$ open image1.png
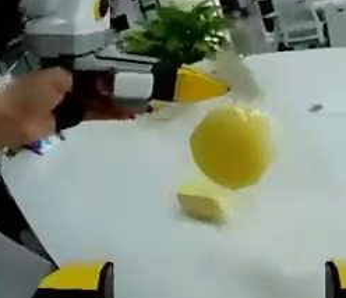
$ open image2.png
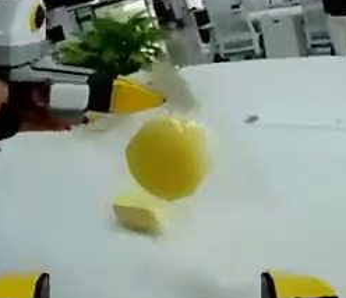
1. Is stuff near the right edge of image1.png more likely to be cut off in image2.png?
no
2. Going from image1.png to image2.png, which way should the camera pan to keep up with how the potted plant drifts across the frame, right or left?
left
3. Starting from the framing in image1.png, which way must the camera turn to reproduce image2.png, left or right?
right
